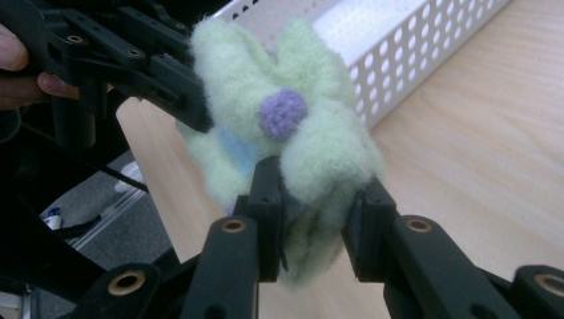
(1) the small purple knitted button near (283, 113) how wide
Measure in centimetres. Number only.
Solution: 1.5
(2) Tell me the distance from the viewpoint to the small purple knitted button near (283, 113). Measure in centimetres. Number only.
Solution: 8.3
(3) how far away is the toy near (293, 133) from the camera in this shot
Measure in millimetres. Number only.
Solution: 84
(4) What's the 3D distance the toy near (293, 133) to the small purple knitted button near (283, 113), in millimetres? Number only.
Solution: 6
